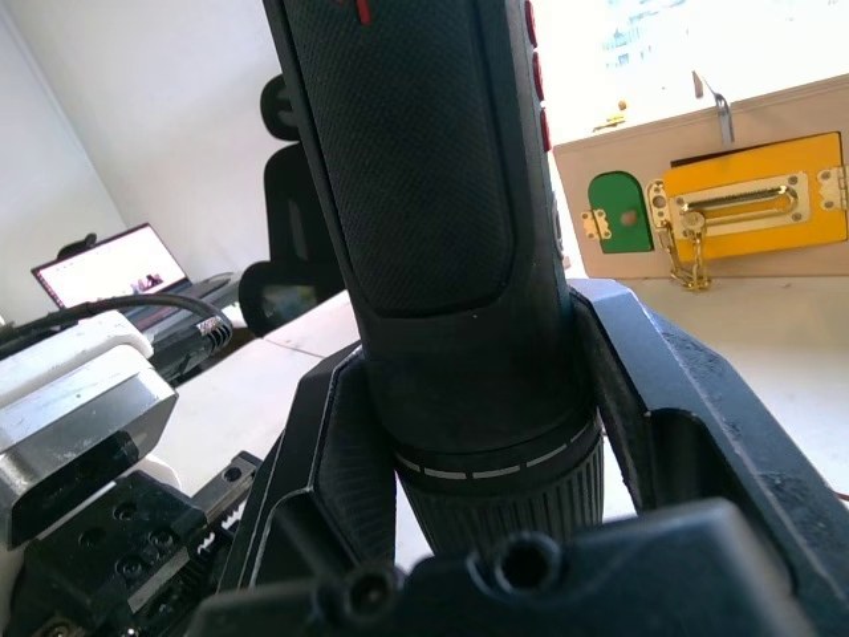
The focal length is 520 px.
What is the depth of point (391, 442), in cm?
8.4
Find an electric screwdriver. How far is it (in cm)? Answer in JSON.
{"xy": [417, 96], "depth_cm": 6.2}
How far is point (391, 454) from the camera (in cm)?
8.6
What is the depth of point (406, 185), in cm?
6.5
